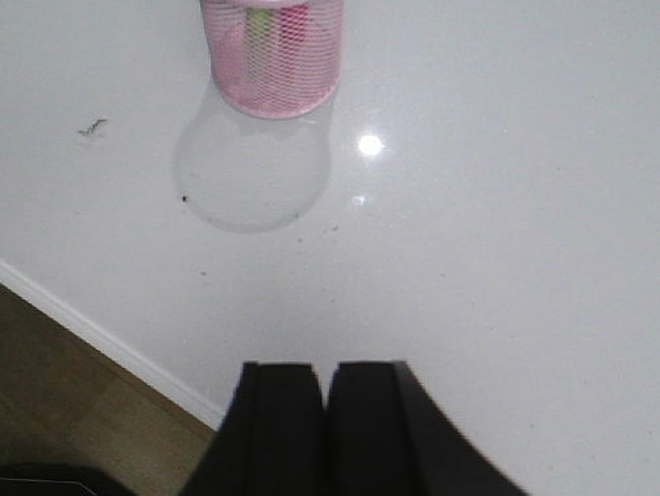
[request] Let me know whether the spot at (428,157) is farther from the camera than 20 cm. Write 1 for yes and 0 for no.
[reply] 1
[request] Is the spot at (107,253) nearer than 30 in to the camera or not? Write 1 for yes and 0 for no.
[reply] 1
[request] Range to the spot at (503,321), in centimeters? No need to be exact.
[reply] 35 cm
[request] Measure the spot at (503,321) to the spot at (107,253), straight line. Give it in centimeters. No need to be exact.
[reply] 22 cm
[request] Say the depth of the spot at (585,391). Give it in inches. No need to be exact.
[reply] 13 in
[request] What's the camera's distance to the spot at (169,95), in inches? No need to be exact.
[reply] 16 in
